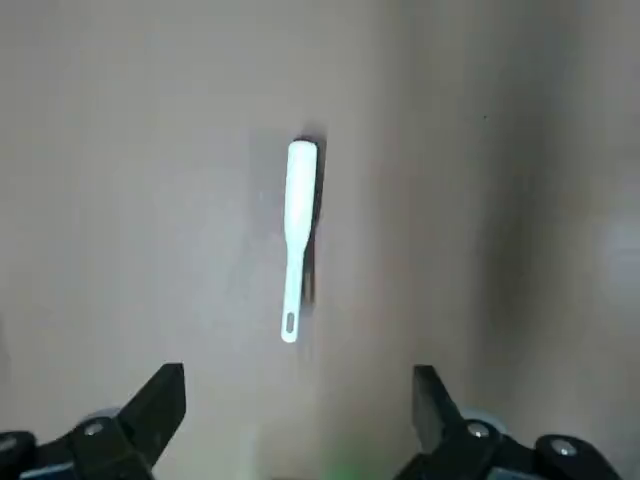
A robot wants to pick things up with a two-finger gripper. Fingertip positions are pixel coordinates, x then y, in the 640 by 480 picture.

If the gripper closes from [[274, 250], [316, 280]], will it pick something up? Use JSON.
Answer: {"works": true}

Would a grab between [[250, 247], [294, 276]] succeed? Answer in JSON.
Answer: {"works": false, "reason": "finger_hits_object"}

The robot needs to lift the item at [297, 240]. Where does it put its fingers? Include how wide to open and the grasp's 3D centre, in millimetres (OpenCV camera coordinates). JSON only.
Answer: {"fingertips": [[279, 234], [315, 238]], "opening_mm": 54, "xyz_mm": [-35, -14, 578]}

